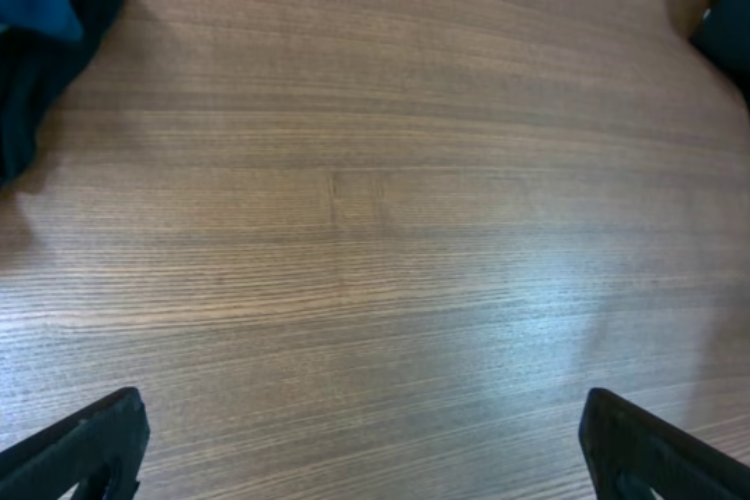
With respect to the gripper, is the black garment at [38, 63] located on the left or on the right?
Left
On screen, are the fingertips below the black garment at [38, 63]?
Yes
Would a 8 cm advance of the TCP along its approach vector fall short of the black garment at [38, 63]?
Yes
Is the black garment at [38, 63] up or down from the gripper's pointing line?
Up
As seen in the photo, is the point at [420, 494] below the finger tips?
Yes
